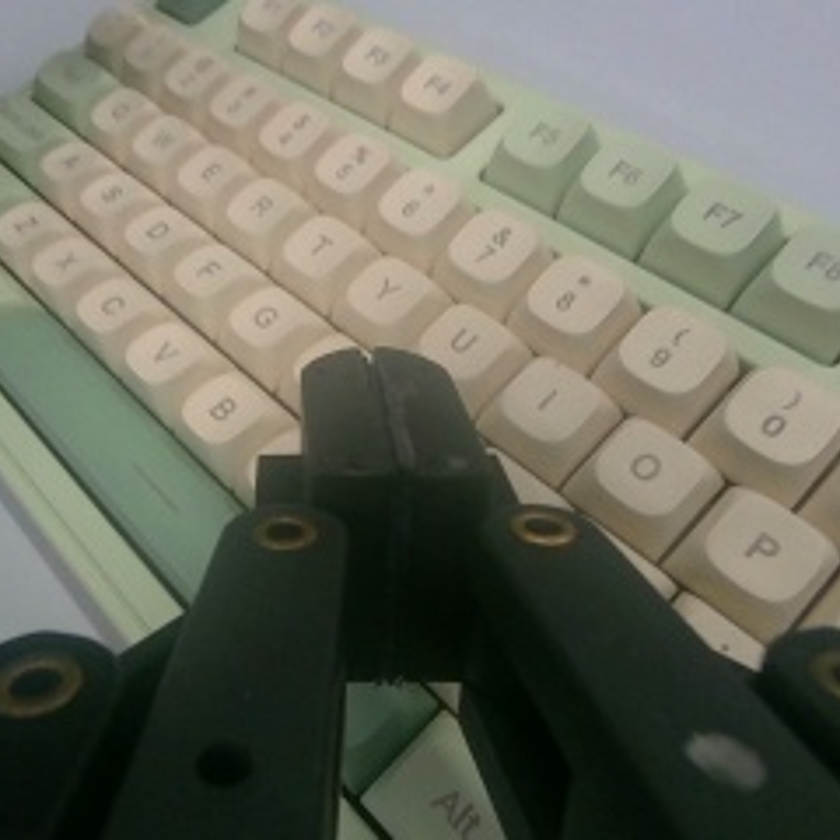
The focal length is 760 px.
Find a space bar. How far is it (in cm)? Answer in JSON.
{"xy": [169, 505], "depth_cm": 13.1}
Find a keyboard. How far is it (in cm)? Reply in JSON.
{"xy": [260, 190], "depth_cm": 16.4}
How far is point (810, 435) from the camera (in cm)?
11.1
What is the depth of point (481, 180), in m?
0.160
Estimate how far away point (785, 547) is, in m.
0.107
